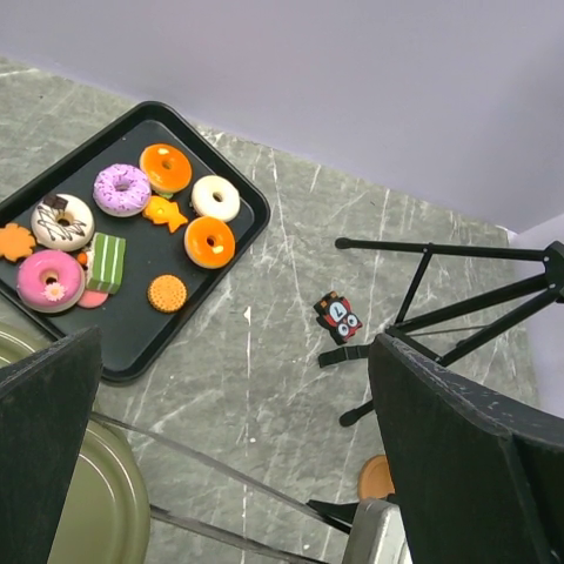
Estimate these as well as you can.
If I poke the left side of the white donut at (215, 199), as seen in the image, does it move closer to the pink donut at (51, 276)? no
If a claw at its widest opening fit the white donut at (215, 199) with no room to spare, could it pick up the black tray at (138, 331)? no
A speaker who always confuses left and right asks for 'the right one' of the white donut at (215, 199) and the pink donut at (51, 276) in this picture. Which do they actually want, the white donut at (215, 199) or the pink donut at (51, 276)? the pink donut
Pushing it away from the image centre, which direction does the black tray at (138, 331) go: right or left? left
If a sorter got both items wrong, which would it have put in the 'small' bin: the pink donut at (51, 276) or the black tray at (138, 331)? the black tray
